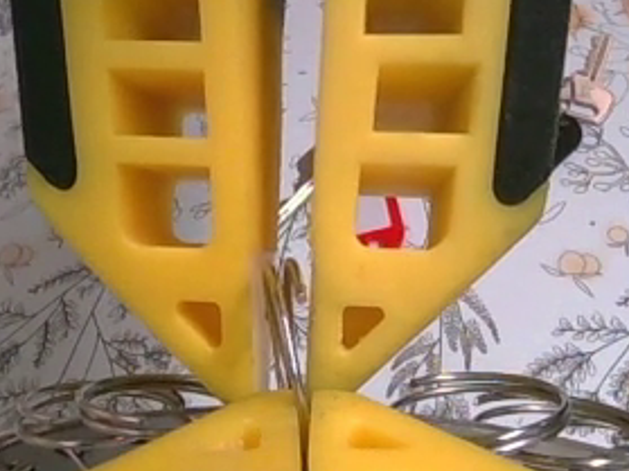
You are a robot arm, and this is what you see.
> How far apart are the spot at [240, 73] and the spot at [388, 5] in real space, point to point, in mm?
Approximately 20 mm.
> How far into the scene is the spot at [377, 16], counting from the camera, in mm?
Approximately 104 mm.
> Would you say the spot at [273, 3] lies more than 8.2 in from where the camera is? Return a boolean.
False
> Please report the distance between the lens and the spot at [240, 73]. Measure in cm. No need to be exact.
Approximately 10 cm.
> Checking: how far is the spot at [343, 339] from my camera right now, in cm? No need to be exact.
Approximately 11 cm.
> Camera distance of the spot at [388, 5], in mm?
Approximately 102 mm.
